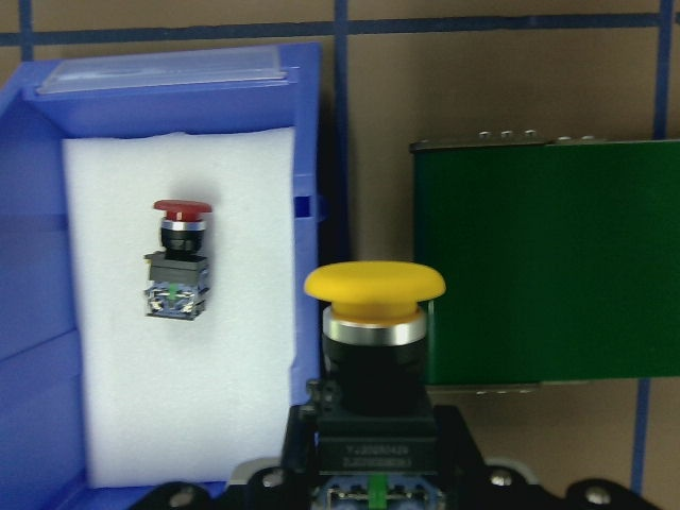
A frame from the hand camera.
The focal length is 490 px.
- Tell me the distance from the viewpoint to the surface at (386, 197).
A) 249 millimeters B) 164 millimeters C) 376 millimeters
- C)
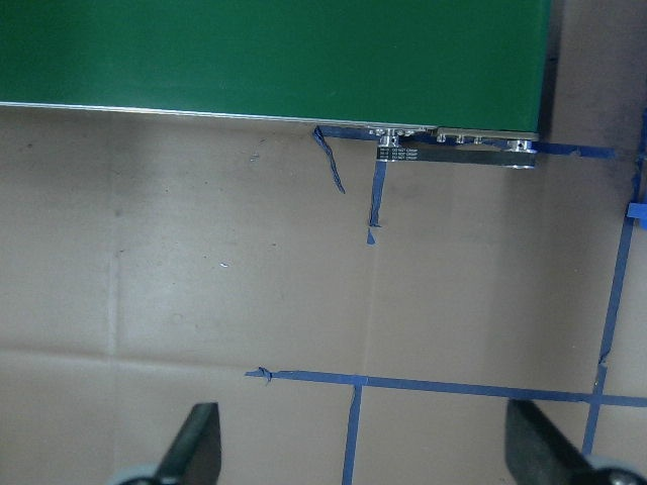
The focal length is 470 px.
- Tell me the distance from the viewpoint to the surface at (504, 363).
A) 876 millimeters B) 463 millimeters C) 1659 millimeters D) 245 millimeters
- B)
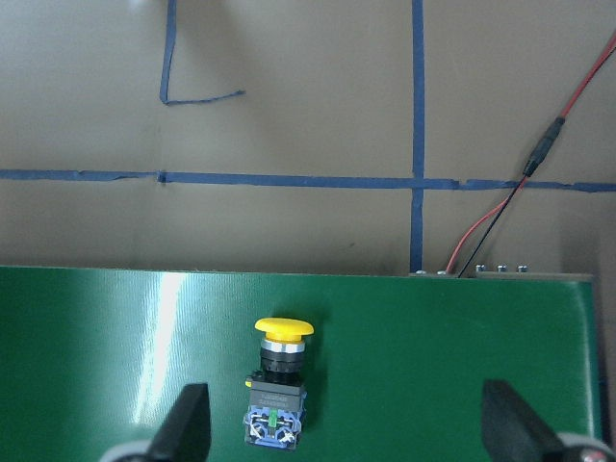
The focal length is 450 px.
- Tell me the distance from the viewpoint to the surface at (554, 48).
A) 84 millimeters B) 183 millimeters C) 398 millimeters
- C)
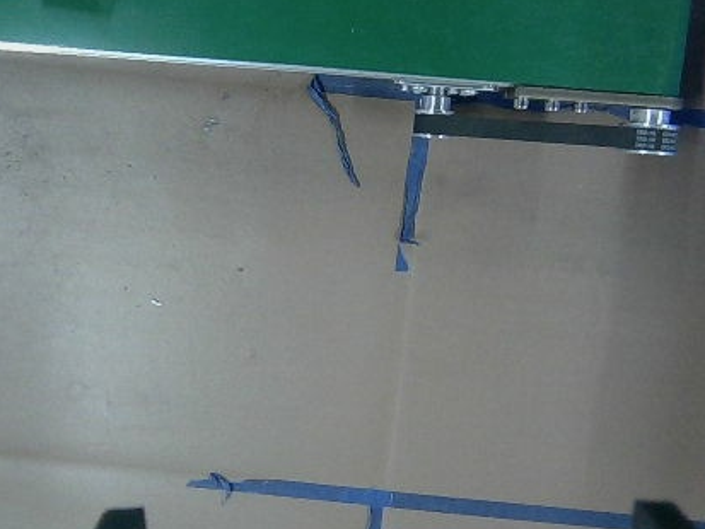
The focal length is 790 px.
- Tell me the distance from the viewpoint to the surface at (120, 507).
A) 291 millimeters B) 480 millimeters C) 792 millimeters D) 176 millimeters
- B)
